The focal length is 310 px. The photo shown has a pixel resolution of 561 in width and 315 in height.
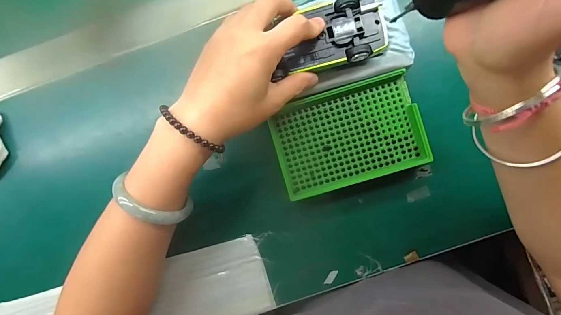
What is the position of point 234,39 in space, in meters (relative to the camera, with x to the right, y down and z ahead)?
(-0.034, -0.087, 0.234)

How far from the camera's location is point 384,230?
31.8 centimetres

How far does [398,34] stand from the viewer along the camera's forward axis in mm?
290

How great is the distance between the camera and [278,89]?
255mm

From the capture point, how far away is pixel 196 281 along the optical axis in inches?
12.56

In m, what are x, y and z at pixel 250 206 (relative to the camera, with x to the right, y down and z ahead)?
(-0.031, 0.051, 0.327)

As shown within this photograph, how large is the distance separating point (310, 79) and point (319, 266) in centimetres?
18.5

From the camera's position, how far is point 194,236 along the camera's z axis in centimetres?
31.2

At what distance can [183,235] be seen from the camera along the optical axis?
30.8 centimetres

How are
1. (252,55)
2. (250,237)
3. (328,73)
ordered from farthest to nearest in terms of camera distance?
(250,237)
(328,73)
(252,55)

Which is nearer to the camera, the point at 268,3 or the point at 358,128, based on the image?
the point at 268,3

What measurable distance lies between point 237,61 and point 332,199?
170 mm

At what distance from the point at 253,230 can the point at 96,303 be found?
5.74 inches

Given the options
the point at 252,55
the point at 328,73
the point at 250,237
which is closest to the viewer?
the point at 252,55

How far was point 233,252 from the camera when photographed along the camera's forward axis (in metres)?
0.32

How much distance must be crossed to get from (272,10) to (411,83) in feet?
0.55

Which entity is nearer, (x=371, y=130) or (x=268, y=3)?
(x=268, y=3)

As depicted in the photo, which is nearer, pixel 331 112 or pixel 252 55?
pixel 252 55

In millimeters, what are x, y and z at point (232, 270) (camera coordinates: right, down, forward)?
(-48, 115, 319)

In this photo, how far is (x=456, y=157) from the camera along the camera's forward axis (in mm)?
305

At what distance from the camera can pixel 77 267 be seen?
25.9 cm

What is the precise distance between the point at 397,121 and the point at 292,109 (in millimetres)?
102

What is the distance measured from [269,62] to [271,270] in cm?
20.7
